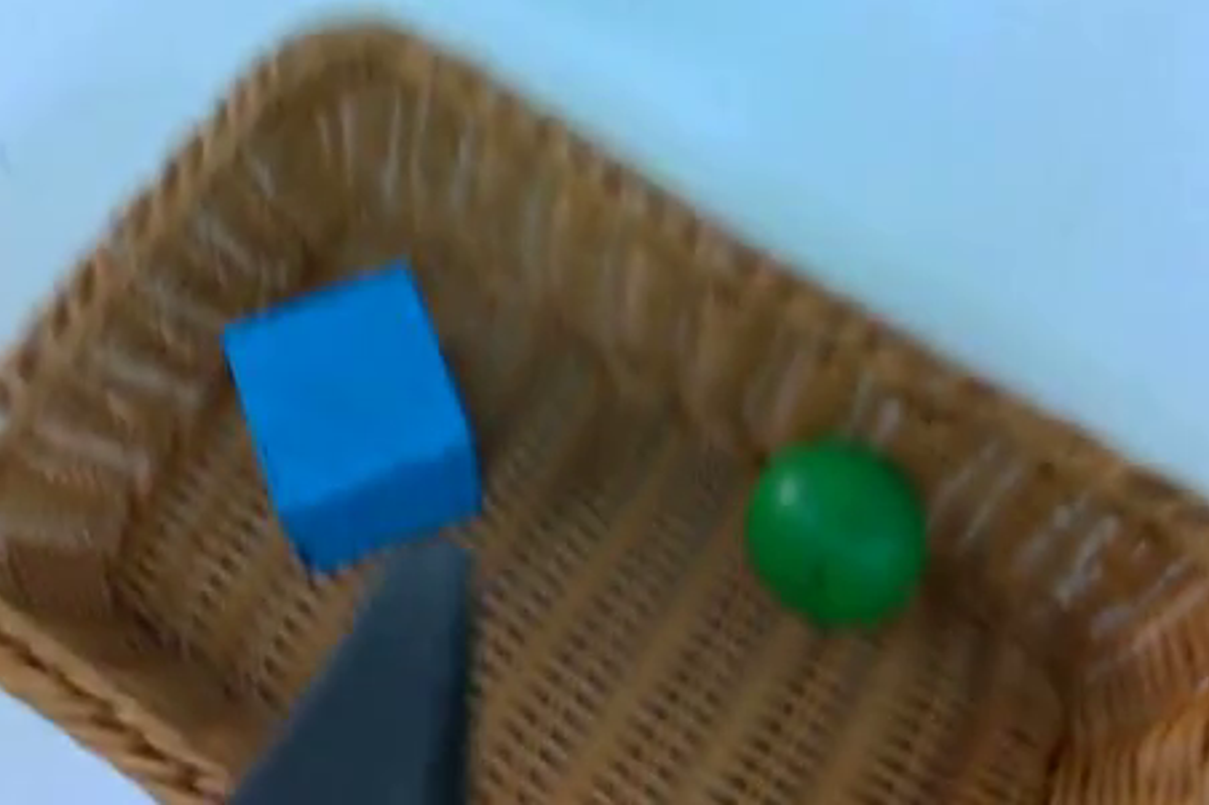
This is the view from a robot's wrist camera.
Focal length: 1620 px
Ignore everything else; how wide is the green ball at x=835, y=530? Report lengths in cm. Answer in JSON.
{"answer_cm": 4.3}
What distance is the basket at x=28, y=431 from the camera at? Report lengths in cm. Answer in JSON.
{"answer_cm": 40.1}
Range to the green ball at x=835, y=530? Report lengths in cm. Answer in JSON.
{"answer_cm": 39.2}
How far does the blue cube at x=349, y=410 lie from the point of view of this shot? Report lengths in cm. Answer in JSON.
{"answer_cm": 39.0}
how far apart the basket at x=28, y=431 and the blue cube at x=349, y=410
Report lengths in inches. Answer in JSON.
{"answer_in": 3.2}
